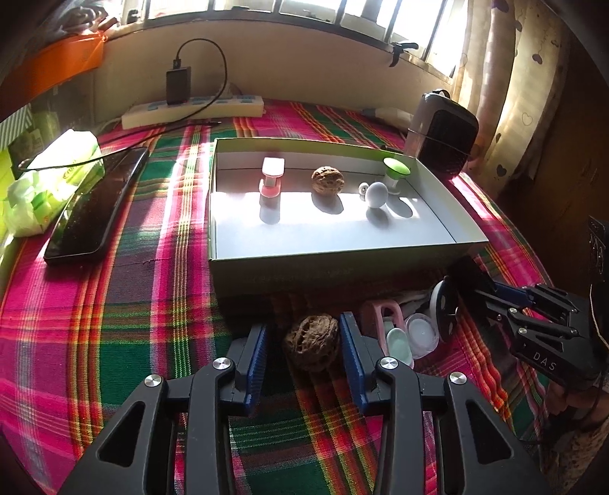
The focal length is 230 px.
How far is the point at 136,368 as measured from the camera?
0.092 metres

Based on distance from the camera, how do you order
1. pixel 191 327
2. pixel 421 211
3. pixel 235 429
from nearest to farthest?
pixel 235 429
pixel 191 327
pixel 421 211

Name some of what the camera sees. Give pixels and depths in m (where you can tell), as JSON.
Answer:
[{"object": "power strip", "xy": [190, 110], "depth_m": 0.291}, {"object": "brown walnut", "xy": [312, 342], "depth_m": 0.106}, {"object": "black phone", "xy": [95, 205]}, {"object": "tissue pack", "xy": [50, 182]}]

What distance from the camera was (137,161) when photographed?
184mm

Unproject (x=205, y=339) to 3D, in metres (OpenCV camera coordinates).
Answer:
(-0.053, 0.044, 0.114)

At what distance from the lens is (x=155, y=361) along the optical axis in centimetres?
9.9

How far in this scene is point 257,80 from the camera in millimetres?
390

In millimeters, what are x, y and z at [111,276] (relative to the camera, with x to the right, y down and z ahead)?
(-132, 12, 120)

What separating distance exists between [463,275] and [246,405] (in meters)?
0.195

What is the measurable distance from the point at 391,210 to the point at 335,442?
20.8cm

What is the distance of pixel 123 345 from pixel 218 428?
94 mm

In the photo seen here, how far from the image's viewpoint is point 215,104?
0.300 meters

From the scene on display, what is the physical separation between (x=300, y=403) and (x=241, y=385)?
0.050 metres

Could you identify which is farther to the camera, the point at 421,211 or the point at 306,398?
the point at 421,211

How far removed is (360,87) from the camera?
45.4 centimetres

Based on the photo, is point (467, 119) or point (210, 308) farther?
point (467, 119)

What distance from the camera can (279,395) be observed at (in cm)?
10.4

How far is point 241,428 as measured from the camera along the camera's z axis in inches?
3.51
